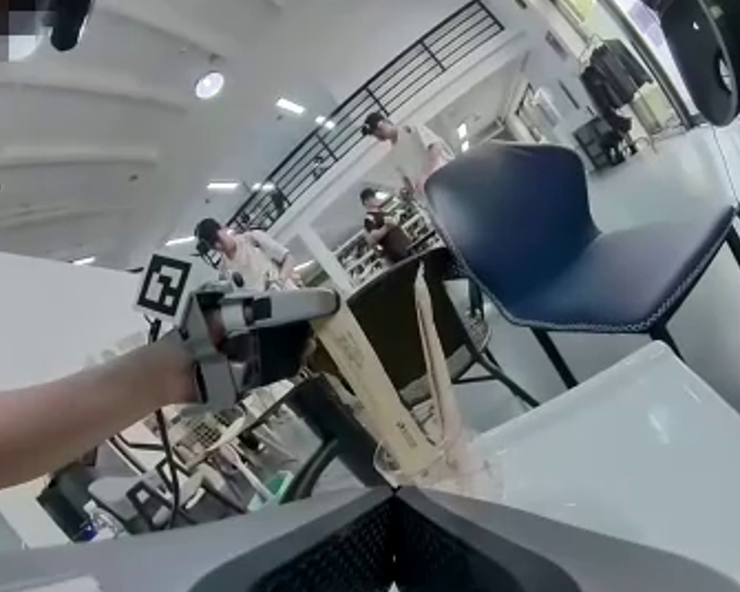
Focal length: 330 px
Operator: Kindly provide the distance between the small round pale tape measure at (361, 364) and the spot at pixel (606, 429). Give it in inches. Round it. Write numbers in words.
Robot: not found
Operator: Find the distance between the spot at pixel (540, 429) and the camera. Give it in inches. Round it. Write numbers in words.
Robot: eleven inches
